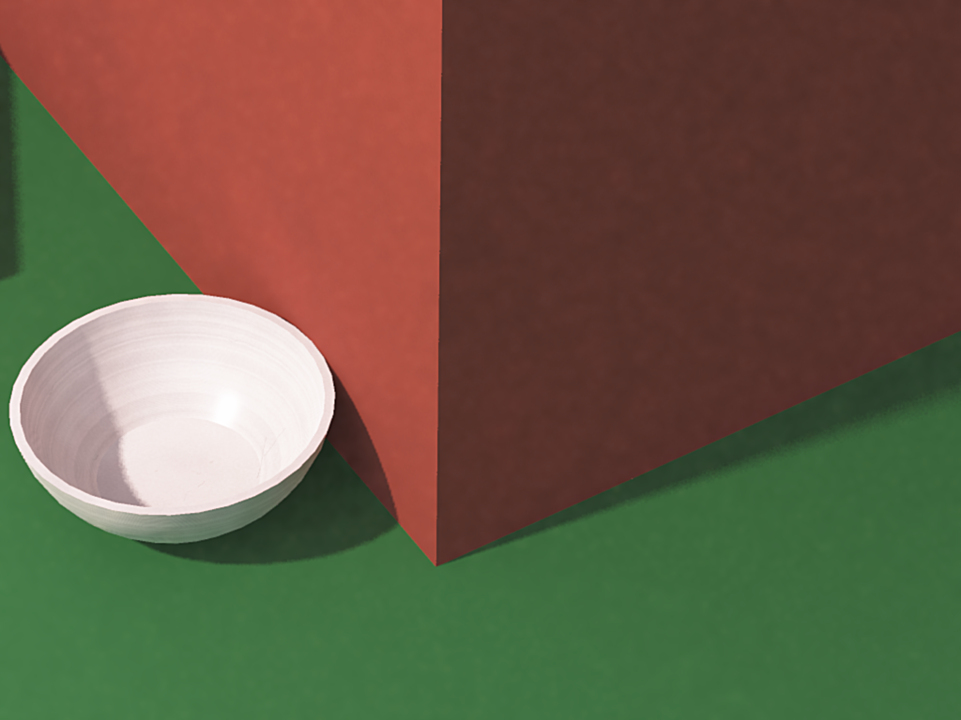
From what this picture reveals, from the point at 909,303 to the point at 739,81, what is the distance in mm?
146

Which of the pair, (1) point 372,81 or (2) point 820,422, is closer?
(1) point 372,81

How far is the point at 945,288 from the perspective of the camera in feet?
2.824

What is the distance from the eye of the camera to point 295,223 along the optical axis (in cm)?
79.4

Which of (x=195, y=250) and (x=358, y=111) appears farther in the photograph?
(x=195, y=250)

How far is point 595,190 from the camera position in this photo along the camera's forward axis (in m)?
0.733

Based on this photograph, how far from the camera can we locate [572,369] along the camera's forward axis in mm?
776

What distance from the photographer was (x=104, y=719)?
0.749 meters

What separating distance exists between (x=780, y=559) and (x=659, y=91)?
0.529 ft

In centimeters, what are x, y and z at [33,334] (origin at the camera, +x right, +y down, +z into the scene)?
(-14.9, -0.9, 87.1)

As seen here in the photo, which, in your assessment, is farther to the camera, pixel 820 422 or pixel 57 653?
pixel 820 422

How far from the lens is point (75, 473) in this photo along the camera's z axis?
0.810 metres

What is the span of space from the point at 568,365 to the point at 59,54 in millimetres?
258

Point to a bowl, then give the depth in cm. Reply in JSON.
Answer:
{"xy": [173, 415], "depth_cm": 83.6}

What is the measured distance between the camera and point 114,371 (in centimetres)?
83.2

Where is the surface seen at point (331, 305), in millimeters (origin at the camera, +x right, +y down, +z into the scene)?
(-45, -17, 793)

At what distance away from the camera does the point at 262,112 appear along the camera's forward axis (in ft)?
2.576

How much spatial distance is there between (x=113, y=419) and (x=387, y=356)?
109 mm
